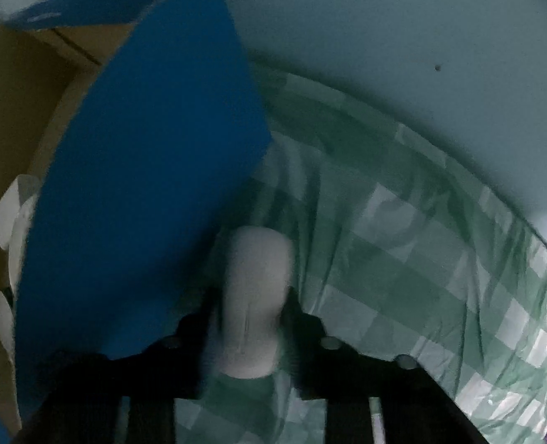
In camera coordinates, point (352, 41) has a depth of 10 cm.
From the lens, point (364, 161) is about 13 cm away.
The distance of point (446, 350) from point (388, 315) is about 5 cm.
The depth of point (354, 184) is 13 cm.
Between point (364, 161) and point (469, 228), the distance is 8 cm.
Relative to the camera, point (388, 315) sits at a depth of 12 cm.
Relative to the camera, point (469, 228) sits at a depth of 12 cm.
